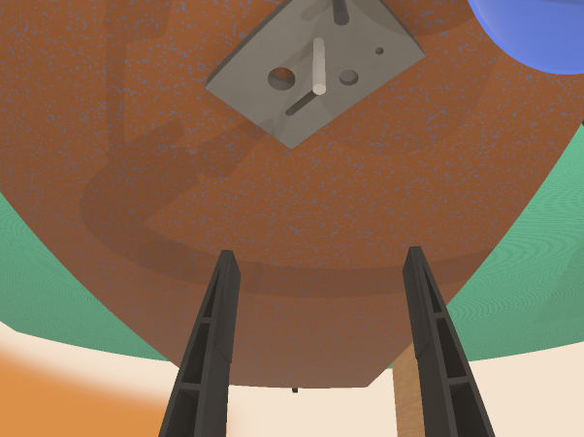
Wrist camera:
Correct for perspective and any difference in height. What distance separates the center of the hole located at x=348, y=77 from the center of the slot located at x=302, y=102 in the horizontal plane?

Approximately 4 centimetres

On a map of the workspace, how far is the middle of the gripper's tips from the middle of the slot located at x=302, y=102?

Approximately 4 centimetres

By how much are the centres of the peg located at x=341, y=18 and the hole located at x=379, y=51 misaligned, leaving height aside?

Approximately 5 centimetres

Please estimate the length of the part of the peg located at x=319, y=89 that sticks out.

Approximately 5 centimetres

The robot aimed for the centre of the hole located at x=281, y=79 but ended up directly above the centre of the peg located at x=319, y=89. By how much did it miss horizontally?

Approximately 4 centimetres

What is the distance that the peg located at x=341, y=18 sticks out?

Approximately 4 centimetres

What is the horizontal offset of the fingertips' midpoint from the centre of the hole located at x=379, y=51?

Approximately 4 centimetres

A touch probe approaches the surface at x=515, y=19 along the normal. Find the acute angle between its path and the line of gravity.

Approximately 82°

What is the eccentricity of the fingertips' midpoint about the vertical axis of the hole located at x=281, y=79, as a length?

Approximately 3 centimetres

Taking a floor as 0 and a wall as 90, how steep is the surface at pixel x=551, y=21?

Approximately 81°

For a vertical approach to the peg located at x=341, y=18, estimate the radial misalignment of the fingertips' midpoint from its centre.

Approximately 5 centimetres

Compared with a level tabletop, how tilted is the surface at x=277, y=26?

Approximately 0°

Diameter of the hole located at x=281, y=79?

Approximately 2 centimetres

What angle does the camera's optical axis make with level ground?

Approximately 36°

